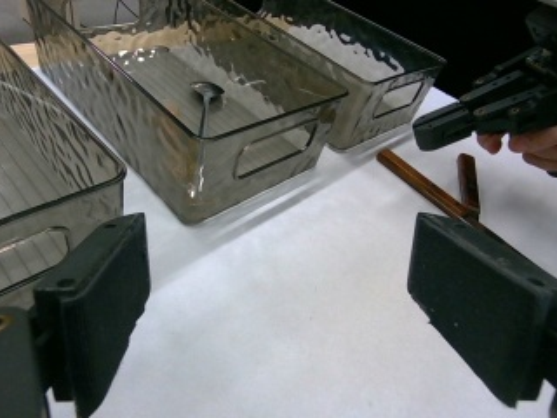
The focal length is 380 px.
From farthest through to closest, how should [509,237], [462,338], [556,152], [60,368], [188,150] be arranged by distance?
[509,237], [556,152], [188,150], [462,338], [60,368]

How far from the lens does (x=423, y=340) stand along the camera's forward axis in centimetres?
25.0

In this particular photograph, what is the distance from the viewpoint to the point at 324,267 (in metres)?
0.27

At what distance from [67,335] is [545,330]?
8.4cm

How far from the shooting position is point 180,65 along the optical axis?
428 millimetres

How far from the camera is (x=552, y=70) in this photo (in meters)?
0.29

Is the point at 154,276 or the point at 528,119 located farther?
the point at 528,119

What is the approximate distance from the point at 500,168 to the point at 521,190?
0.04 metres

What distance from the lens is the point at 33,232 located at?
157mm

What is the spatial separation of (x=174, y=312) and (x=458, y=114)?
0.26 metres

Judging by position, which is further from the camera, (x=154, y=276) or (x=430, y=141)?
(x=430, y=141)

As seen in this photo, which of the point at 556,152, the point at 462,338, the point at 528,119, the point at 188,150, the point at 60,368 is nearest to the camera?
the point at 60,368

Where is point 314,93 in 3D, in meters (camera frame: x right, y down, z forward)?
(0.030, -0.100, 0.329)

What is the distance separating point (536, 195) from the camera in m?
0.42

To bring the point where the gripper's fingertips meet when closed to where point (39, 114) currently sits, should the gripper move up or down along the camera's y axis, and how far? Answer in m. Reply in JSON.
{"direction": "up", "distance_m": 0.070}

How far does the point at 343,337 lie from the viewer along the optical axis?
0.774 ft

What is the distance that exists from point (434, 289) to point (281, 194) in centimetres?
22.6

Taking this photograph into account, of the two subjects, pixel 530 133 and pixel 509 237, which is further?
pixel 509 237

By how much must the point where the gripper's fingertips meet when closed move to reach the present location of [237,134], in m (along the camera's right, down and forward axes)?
(-0.026, -0.053, 0.115)

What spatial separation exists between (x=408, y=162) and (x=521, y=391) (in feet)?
1.15

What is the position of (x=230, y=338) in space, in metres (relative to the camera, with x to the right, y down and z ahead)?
(-0.028, 0.074, 0.215)

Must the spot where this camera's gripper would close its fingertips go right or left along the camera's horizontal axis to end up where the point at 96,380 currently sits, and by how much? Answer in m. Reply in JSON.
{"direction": "left", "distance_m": 0.035}

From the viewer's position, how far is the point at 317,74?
0.32m

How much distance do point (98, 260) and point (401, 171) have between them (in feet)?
1.12

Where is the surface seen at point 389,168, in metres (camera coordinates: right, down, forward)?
(0.108, -0.041, 0.382)

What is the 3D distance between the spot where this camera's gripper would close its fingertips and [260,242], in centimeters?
16.0

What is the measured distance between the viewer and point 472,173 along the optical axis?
0.40 metres
